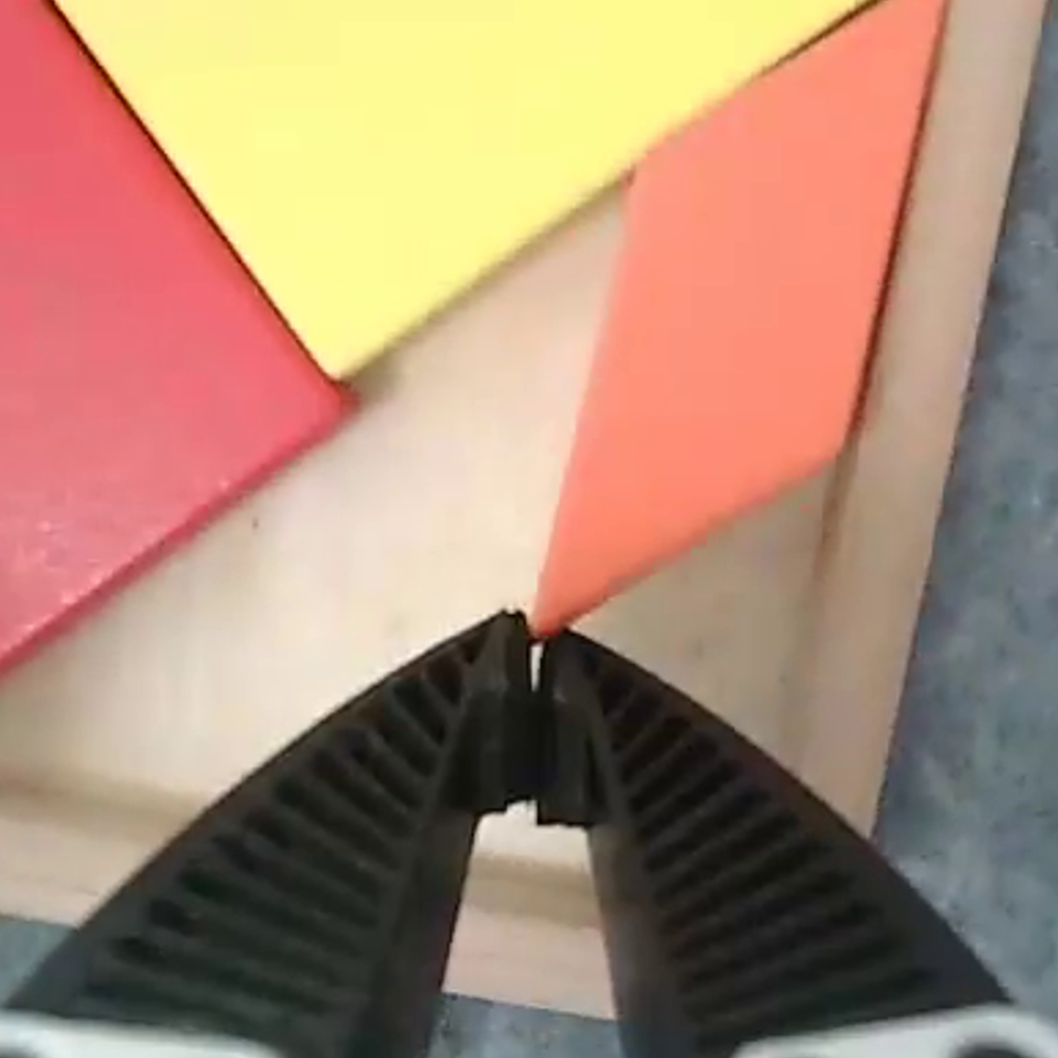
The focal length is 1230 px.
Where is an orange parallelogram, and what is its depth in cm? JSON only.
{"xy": [741, 322], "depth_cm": 12.5}
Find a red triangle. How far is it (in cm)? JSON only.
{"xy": [31, 404], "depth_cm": 12.5}
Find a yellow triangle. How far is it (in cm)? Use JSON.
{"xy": [382, 80], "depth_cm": 12.3}
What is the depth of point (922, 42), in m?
0.123
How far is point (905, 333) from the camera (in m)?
0.126
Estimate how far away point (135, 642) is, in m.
0.137
